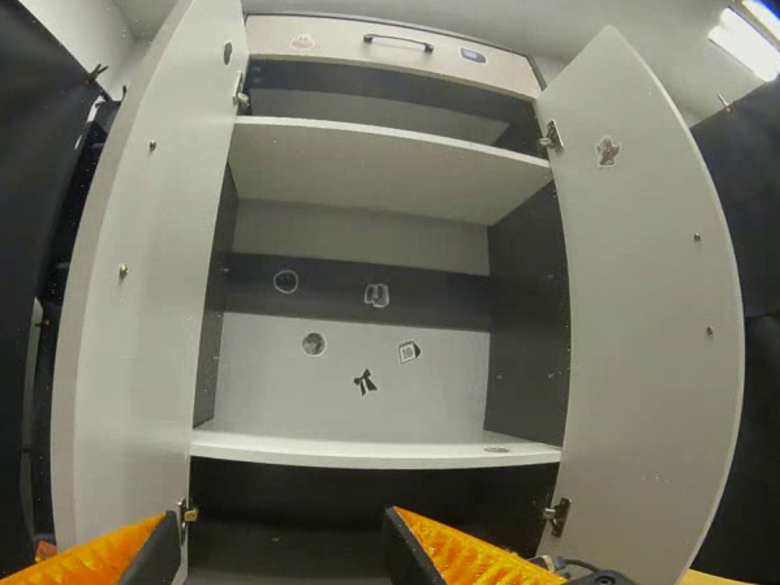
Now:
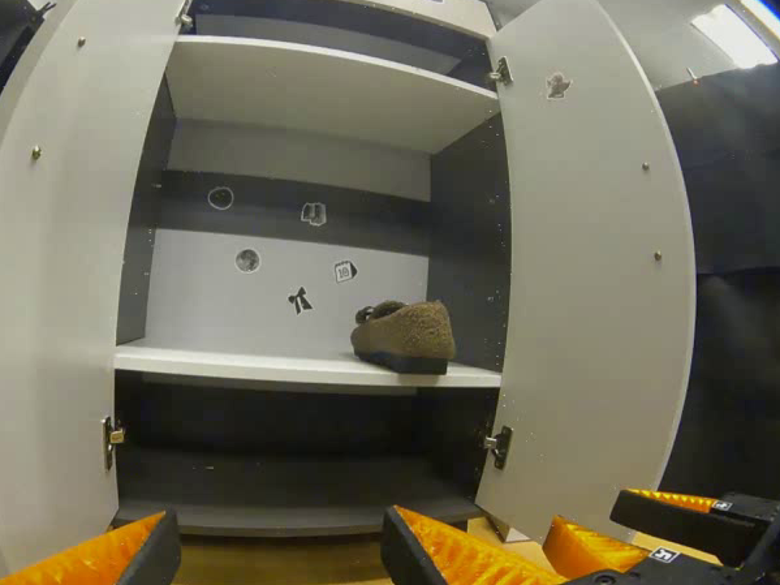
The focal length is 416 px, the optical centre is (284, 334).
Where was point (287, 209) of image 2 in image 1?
[350, 291]
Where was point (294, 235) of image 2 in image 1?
[358, 317]
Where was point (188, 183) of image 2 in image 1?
[253, 266]
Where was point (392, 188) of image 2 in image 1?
[452, 264]
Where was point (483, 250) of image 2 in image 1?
[543, 325]
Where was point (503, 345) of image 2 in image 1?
[563, 421]
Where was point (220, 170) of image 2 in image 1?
[284, 251]
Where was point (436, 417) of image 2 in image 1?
[497, 493]
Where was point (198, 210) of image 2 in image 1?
[264, 294]
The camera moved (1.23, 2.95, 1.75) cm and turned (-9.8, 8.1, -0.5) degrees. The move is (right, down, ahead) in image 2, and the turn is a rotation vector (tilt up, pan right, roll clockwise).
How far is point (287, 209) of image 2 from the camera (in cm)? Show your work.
Same point in image 1: (350, 291)
Lens distortion: too large to triangulate
Depth: about 62.8 cm
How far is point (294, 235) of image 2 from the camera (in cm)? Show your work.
Same point in image 1: (358, 317)
Lens distortion: too large to triangulate
Depth: about 63.4 cm
